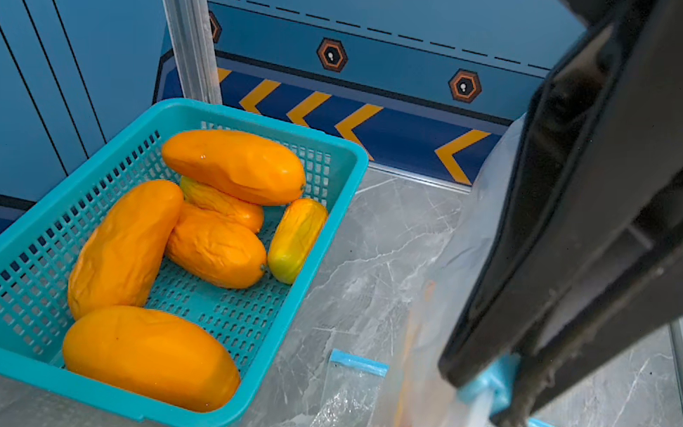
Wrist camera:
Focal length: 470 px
**From this vantage point, how far off is the teal basket near <35, 283> (cm)? Return JSON.**
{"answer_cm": 45.4}

**Say which is nearer to the lens: the spot at pixel <64, 47> or the spot at pixel <189, 14>. Return JSON.**
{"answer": "spot at pixel <64, 47>"}

**Calculate the distance from the teal basket near <35, 283> to the spot at pixel <620, 350>. (in cm) Return JSON.**
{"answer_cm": 49.7}

**The spot at pixel <178, 311> — depth (cm)? Return JSON.**
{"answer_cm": 50.8}

**Measure the spot at pixel <178, 311> to the spot at pixel <452, 179>, straight line. (in cm) Return JSON.**
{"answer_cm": 46.5}

**How far does the camera sit from the spot at pixel <620, 350> (cm)? Return JSON.**
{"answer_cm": 8.2}

